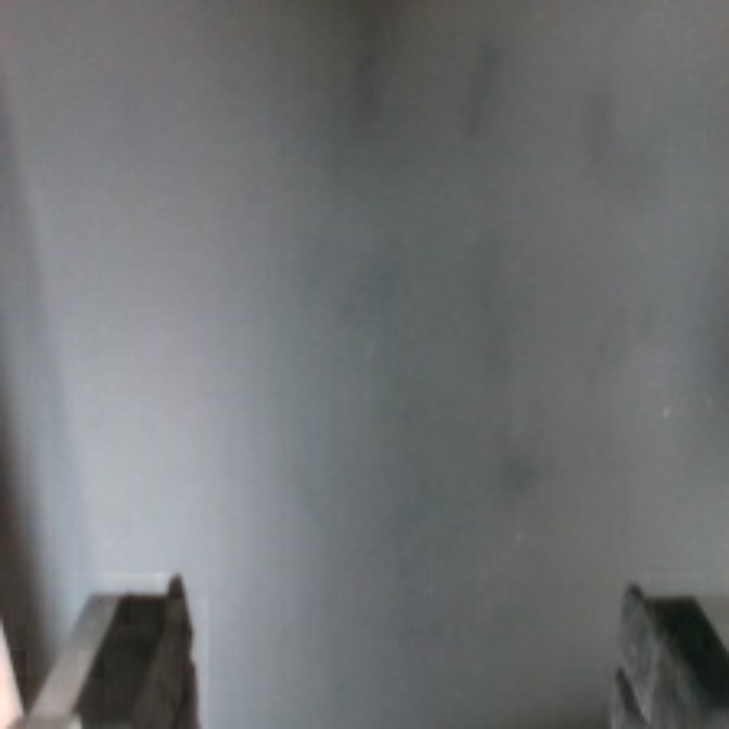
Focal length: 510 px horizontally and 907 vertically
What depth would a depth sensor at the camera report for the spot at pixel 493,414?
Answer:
~151 mm
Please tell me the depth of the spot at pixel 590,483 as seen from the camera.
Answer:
~155 mm
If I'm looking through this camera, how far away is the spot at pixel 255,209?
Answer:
~140 mm
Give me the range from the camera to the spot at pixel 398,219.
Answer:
~140 mm
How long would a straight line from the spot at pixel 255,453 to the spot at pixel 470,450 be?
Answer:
~64 mm
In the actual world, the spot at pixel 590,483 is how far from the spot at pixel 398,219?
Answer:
~73 mm
